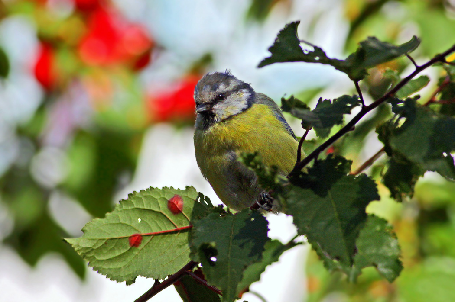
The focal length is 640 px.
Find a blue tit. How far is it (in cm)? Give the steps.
Pixel: (237, 136)
Endpoints: (222, 73), (254, 202)
Size in the image = sqrt((254 - 222)^2 + (202 - 73)^2) = 133 px
Physical size: about 6.4 cm
Distance from the camera = focal length * physical size / size in the image = 640 * 6.4 / 133 = 30.8 cm
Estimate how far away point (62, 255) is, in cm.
39.7
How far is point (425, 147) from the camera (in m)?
0.179
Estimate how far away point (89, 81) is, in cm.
38.8
